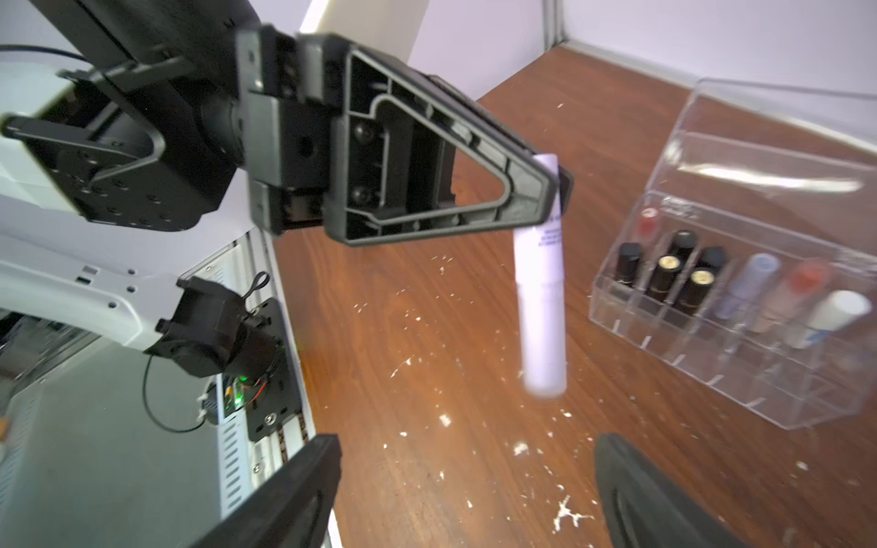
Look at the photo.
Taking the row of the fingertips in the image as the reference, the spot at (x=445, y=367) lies above it.
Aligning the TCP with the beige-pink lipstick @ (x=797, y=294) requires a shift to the right.
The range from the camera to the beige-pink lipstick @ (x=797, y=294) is 240 mm.
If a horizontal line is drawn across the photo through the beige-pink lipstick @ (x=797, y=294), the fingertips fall below it.
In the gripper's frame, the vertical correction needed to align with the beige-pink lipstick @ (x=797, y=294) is 33 mm down.
